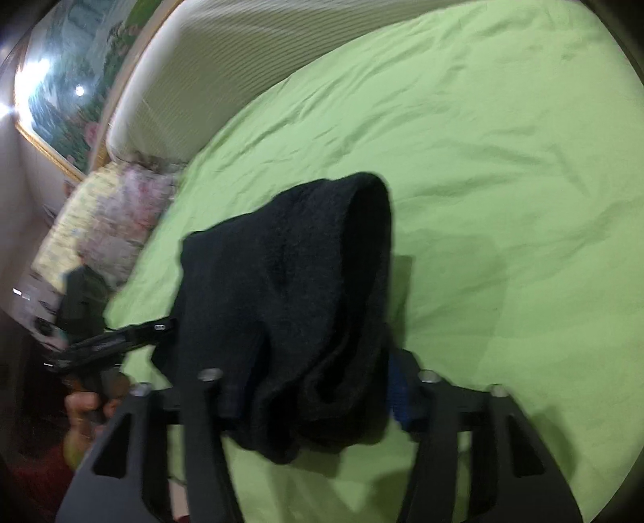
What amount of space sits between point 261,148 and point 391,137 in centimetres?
24.6

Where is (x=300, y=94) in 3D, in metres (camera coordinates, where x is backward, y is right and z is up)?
(-0.343, -0.032, 0.289)

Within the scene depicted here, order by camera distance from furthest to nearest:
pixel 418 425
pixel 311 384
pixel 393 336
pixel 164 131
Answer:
pixel 164 131 > pixel 393 336 > pixel 311 384 > pixel 418 425

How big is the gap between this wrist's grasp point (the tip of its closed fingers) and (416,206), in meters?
0.094

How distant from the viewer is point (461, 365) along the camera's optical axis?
0.088 metres

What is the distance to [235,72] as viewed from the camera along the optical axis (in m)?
0.367

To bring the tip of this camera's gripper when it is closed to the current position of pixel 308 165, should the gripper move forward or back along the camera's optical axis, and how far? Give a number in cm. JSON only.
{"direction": "forward", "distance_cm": 12.7}

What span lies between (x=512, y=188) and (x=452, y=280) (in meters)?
0.066

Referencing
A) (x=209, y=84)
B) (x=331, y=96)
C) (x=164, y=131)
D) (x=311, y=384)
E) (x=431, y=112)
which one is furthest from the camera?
(x=164, y=131)

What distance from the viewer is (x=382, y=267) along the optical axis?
0.328ft

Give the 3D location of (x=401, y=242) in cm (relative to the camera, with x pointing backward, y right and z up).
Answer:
(-13.7, 4.7, 1.4)

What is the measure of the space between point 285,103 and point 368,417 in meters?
0.447

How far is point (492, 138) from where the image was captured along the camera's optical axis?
12.1 centimetres

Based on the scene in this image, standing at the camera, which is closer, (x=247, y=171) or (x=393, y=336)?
(x=393, y=336)

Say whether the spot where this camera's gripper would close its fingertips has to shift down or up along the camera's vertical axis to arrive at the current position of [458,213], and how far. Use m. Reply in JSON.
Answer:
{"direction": "up", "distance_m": 0.066}

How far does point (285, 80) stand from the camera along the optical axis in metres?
0.381

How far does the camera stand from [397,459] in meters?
0.082

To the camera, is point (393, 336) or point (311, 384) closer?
point (311, 384)

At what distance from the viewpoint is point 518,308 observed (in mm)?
80

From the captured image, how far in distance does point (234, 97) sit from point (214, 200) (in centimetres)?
25.4

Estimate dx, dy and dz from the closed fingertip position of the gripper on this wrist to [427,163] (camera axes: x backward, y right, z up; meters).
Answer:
(-0.020, 0.073, 0.108)

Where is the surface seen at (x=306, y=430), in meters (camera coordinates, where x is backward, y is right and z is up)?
(-0.093, -0.006, -0.072)

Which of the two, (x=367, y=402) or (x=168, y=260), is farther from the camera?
(x=168, y=260)

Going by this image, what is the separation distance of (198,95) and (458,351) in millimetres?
624

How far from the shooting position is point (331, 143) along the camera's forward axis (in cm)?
24.5

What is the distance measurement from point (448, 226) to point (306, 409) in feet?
0.372

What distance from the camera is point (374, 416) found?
0.327ft
